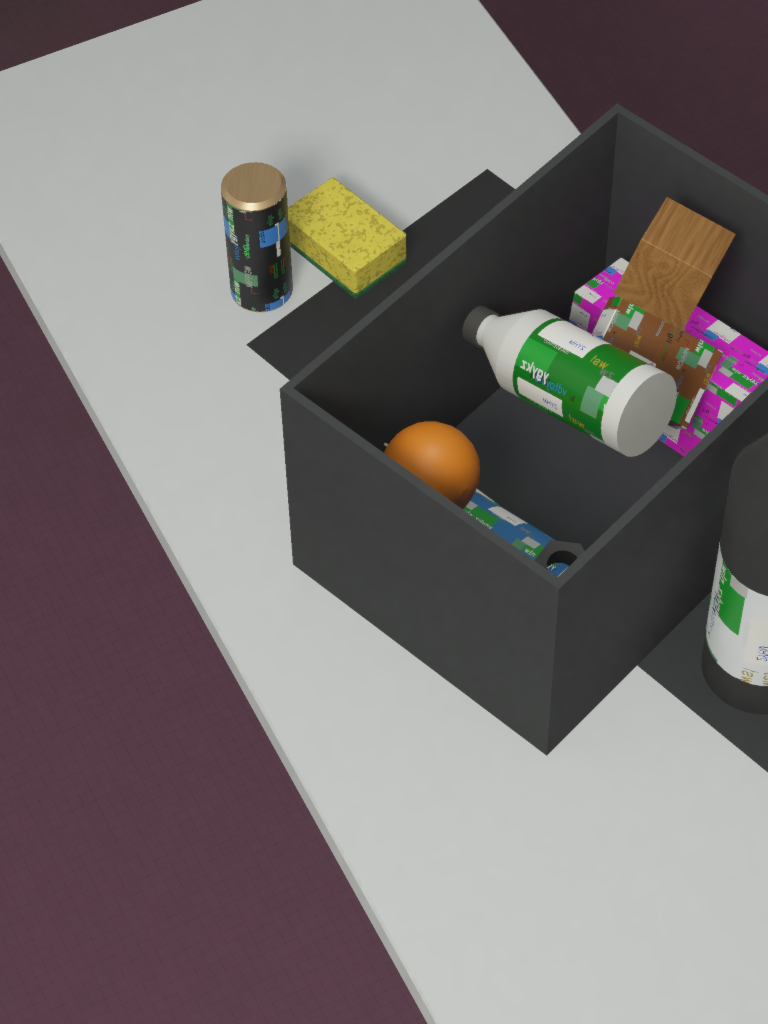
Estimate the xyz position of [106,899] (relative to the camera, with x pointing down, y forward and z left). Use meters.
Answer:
(0.434, 2.857, 0.311)

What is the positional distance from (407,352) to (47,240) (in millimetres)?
428

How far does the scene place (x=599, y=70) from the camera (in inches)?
142.31

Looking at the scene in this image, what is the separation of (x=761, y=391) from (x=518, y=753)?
325 millimetres

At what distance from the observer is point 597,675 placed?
1881 mm

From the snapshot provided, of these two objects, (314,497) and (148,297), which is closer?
(314,497)

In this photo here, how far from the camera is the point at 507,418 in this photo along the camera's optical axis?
6.819ft

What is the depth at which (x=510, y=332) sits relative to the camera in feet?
6.24

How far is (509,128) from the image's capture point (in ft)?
7.47

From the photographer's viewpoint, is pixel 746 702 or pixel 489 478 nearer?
pixel 746 702

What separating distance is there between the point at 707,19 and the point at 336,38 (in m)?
1.45

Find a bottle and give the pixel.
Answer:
(576, 377)

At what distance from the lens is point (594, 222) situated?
2.06 meters

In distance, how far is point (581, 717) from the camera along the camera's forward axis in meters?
1.91

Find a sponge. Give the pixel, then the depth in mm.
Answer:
[345, 237], 2151 mm

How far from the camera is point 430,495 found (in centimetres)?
176.5

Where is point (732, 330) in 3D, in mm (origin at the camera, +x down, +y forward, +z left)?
(-143, 2014, -275)

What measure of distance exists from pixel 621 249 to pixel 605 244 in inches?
0.60
